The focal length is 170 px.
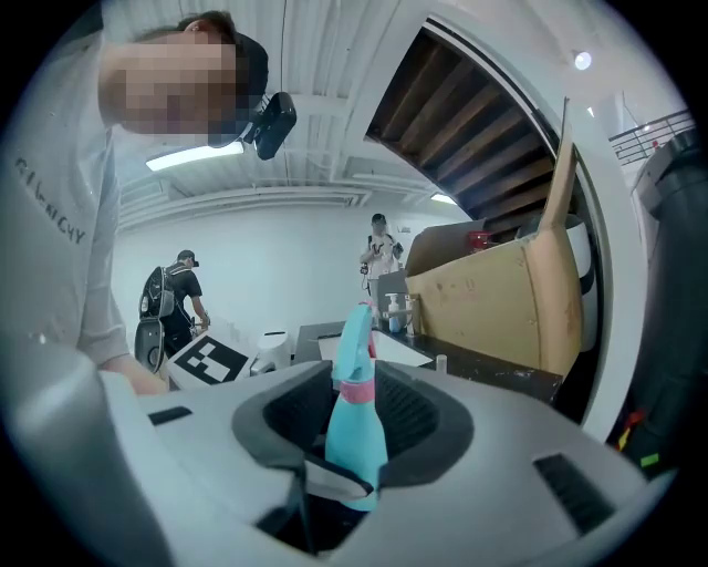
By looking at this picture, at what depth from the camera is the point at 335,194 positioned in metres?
2.394

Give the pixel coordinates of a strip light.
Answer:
(204, 154)

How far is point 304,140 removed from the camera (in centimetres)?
161.9

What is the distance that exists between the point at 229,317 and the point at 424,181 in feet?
12.557

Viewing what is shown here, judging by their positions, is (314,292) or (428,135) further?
(314,292)

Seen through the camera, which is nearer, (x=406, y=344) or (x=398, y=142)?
(x=406, y=344)

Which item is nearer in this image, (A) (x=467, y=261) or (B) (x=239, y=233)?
(A) (x=467, y=261)

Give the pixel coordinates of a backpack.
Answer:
(156, 294)

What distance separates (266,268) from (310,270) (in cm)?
69.1

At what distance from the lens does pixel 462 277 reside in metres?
0.398

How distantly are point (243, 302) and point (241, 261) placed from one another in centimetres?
63.4

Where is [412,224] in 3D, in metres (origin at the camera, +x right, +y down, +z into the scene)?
(1.160, -1.139, 3.128)

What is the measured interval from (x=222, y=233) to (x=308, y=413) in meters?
3.113

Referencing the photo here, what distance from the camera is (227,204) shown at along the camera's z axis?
2.148 m

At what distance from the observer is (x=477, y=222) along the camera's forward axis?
2.301 feet

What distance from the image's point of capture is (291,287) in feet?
8.146

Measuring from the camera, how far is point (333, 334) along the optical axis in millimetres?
760

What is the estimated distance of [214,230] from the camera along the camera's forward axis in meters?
2.189

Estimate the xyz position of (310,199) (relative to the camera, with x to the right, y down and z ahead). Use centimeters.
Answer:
(-69.9, -131.2, 248.7)
